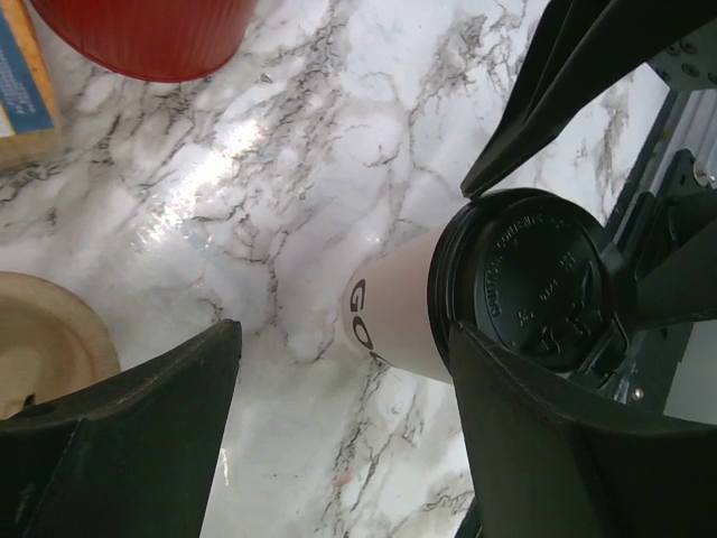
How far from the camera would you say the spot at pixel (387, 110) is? 29.0 cm
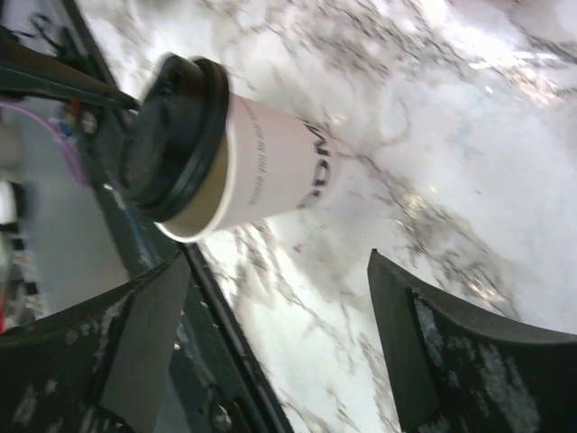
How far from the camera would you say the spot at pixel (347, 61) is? 24.1 cm
